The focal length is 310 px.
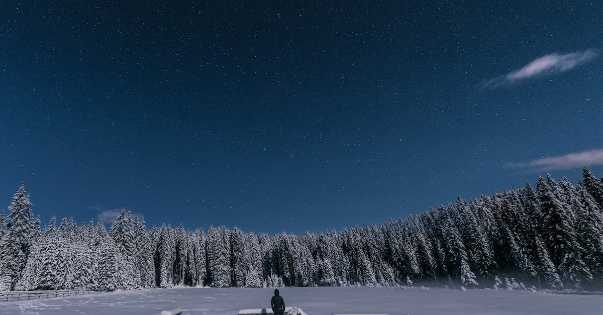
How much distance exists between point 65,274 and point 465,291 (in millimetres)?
59712

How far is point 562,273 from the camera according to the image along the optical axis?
4094 centimetres

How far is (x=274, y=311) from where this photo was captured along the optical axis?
39.1ft

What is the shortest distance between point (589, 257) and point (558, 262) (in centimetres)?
352

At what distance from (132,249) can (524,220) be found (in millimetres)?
74038

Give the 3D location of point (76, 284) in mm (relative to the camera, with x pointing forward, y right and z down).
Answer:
(48281, -35554, 20056)

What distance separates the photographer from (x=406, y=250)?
7831 cm

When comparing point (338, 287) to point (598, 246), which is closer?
point (598, 246)

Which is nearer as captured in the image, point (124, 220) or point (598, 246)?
point (598, 246)

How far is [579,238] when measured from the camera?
131ft

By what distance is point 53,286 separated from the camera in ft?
155

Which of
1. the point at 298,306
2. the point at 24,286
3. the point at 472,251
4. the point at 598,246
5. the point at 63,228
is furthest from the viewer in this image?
the point at 63,228

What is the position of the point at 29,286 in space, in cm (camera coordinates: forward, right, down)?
(4625, -4112, 1952)

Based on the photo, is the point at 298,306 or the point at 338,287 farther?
the point at 338,287

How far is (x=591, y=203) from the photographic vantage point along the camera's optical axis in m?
42.3

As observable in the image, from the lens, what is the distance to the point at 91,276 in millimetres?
50312

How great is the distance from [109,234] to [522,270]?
76.7 metres

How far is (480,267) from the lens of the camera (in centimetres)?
5372

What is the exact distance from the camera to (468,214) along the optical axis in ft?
194

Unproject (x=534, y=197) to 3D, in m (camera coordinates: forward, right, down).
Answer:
(55.88, 42.52, 7.34)

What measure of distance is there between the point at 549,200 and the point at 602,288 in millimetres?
11307

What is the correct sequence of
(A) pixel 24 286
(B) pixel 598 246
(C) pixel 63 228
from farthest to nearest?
(C) pixel 63 228, (A) pixel 24 286, (B) pixel 598 246

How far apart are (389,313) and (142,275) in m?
68.2
